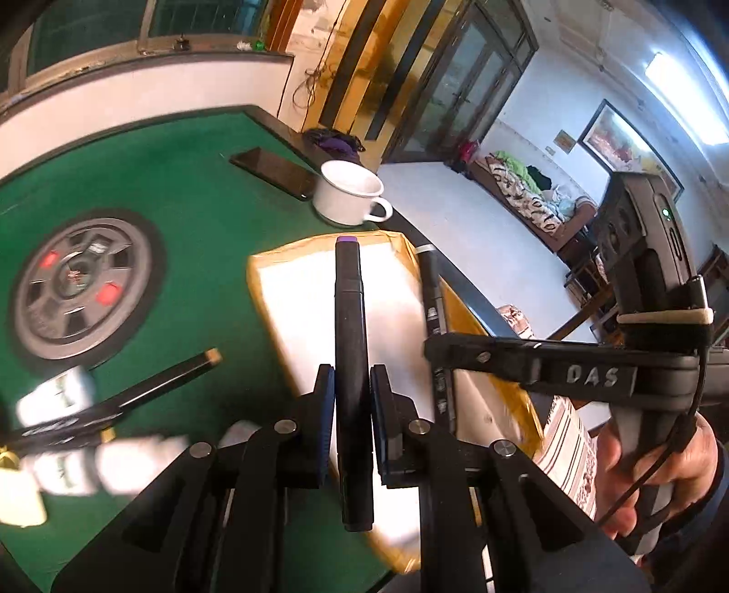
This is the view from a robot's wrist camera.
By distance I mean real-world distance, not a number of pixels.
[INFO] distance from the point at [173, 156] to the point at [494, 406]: 0.59 m
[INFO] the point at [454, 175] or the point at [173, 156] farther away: the point at [454, 175]
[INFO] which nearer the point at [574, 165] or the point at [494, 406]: the point at [494, 406]
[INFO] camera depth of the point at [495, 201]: 3.25 m
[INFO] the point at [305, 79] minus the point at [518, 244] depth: -1.47 m
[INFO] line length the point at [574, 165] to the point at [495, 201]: 1.61 m
